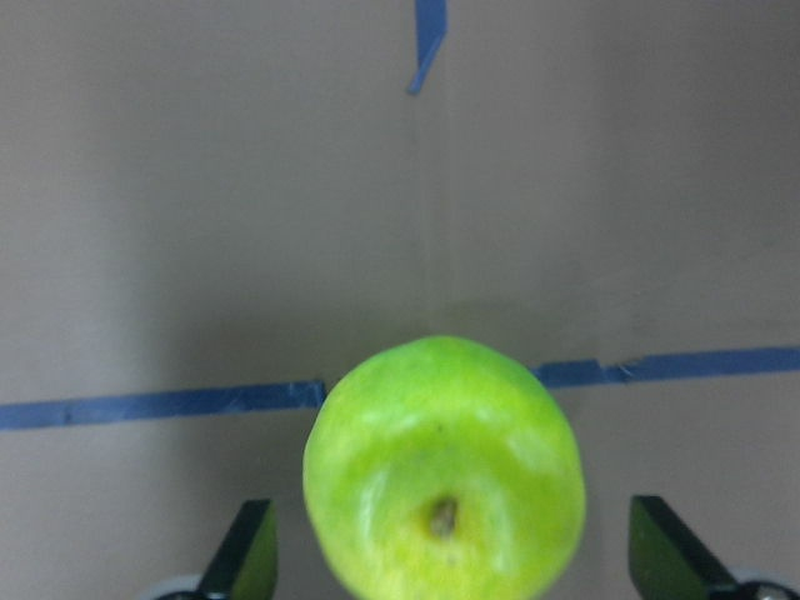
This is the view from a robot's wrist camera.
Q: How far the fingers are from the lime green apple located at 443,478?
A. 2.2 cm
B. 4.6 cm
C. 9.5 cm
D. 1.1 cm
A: A.
